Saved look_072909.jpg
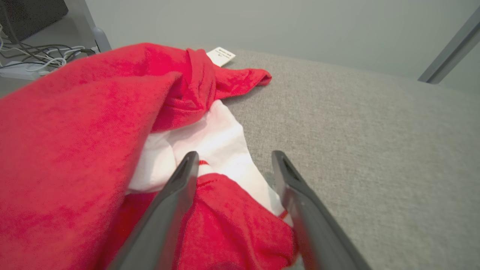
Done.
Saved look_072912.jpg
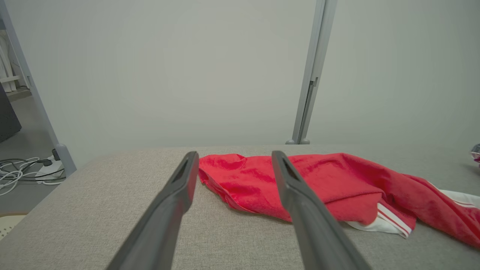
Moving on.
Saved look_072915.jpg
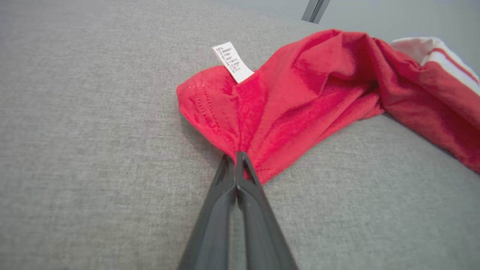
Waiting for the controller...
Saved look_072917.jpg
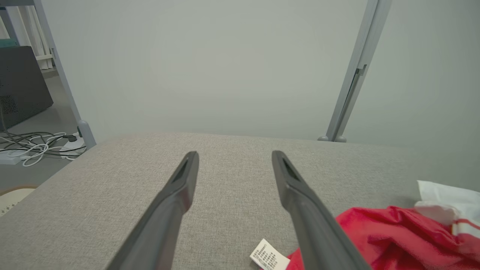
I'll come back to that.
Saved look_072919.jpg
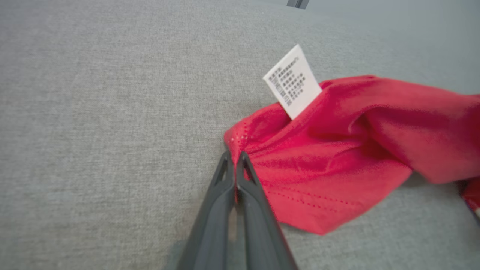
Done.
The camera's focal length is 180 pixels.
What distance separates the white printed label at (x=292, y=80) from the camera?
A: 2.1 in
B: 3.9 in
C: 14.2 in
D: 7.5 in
B
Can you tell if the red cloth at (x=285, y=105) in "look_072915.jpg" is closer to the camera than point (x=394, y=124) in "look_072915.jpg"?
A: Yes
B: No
A
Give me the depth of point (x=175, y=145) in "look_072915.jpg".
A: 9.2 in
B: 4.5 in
B
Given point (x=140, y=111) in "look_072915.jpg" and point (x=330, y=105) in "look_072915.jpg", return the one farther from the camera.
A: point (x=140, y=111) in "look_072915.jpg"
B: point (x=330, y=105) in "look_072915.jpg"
B
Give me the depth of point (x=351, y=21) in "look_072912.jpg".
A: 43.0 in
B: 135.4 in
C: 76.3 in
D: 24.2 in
D
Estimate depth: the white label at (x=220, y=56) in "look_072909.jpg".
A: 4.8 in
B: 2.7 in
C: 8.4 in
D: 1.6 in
C
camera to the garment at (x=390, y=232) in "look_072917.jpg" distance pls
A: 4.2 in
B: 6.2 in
B
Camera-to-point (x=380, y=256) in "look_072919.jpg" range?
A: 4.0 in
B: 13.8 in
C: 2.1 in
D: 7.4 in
A
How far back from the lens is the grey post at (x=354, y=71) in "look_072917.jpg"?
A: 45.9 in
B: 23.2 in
B
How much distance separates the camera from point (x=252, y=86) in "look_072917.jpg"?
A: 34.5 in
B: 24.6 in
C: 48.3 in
B
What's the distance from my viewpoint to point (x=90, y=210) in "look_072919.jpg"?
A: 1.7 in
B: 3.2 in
B
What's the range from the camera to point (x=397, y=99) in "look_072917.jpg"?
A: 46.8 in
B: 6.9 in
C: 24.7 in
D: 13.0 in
C
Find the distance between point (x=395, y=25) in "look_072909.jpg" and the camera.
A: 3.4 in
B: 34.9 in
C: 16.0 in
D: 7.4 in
C
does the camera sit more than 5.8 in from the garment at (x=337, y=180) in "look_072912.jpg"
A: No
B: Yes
B
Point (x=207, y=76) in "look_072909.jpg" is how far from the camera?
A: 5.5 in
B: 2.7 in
A
